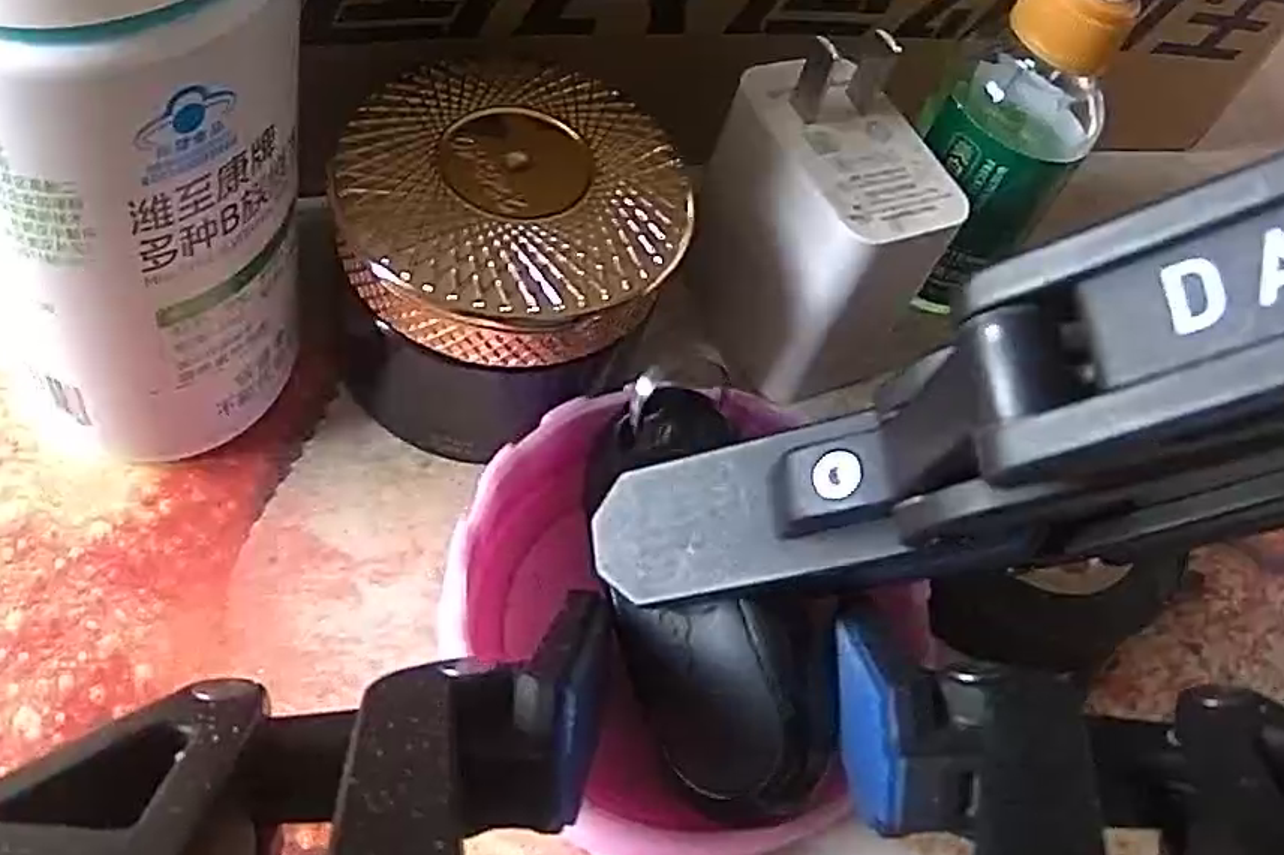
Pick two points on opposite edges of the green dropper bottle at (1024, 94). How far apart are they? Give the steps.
Actual span ≈ 3.2 cm
Endpoints: (966, 51), (1094, 145)
Span in pixels = √((1094 − 966)² + (145 − 51)²) = 159 px
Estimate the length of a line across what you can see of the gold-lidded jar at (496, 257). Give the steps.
Actual span ≈ 5.5 cm
Endpoints: (343, 271), (689, 240)
Span in pixels = √((689 − 343)² + (271 − 240)²) = 347 px
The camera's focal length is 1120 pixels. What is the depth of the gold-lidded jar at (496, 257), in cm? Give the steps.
Distance = focal length × actual span ÷ span in pixels = 1120 × 5.5 ÷ 347 = 17.8 cm
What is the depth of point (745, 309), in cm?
21.4
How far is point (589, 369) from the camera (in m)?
0.18
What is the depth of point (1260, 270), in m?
0.08
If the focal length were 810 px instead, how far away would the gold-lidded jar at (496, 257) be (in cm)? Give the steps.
Distance = focal length × actual span ÷ span in pixels = 810 × 5.5 ÷ 347 = 12.8 cm
